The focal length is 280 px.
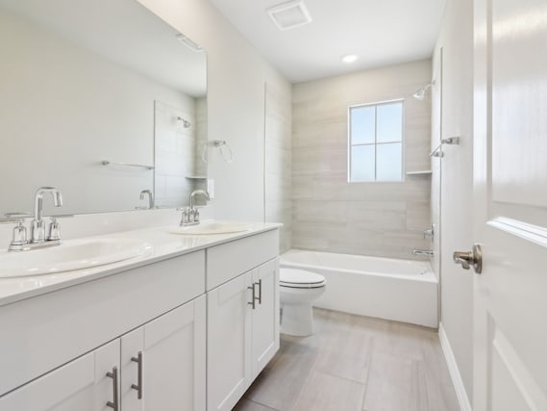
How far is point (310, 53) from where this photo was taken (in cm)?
277

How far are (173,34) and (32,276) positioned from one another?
5.19ft

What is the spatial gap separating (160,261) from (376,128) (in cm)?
301

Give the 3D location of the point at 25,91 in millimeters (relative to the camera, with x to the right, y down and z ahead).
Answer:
(-915, -418, 1003)

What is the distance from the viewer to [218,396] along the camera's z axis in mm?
1183

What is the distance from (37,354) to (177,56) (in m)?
1.67

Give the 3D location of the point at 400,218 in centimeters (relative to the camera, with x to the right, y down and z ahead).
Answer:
(135, 14, 307)

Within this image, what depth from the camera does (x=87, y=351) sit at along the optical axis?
26.6 inches

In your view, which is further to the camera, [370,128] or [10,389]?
[370,128]

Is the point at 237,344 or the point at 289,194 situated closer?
the point at 237,344

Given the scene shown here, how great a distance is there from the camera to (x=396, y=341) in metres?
2.16

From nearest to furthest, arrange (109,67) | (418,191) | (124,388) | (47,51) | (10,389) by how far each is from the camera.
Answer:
(10,389)
(124,388)
(47,51)
(109,67)
(418,191)

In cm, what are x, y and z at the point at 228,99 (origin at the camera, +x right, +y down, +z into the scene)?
(-35, -82, 219)

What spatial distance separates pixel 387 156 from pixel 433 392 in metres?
2.29

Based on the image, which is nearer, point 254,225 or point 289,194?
point 254,225

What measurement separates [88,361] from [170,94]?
1.45 meters

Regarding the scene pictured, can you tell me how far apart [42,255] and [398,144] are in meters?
3.23

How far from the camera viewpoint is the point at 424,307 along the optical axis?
2.39m

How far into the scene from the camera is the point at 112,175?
1.34 metres

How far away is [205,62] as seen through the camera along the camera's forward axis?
191 cm

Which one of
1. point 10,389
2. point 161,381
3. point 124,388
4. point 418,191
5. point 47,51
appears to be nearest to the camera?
point 10,389

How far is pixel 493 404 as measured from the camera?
617 millimetres

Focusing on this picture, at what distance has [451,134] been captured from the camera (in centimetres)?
185
